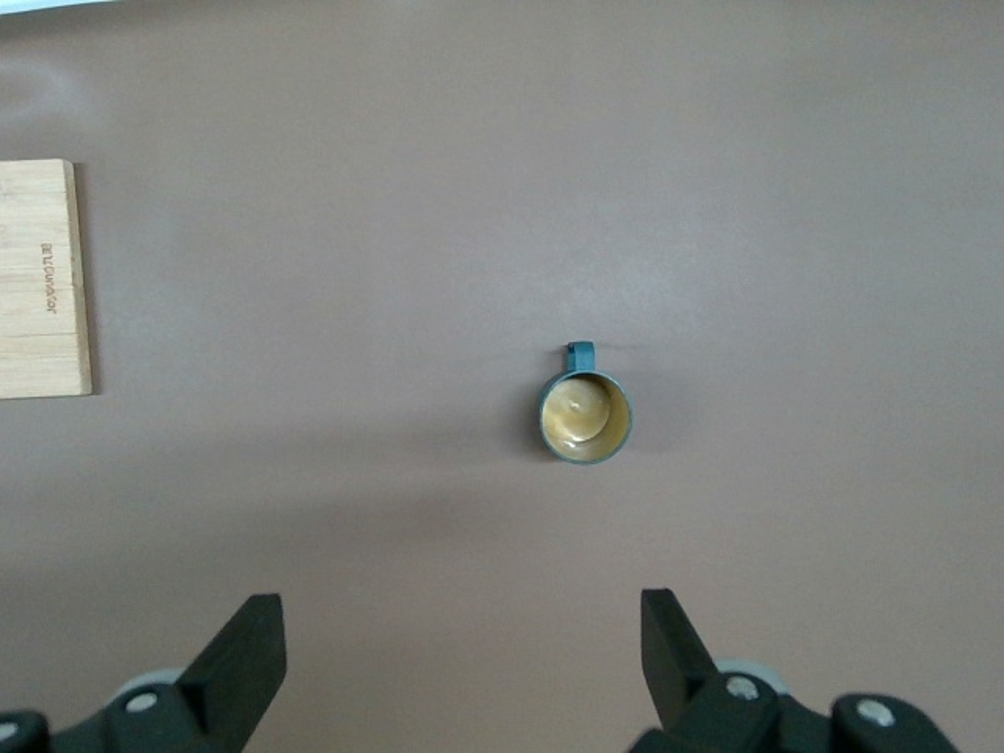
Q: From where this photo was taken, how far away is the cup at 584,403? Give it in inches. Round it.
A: Its depth is about 24 in.
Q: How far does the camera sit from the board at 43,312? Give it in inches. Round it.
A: It's 24 in away.
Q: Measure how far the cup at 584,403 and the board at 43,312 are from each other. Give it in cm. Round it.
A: ~55 cm
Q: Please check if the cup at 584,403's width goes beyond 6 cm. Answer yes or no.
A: Yes
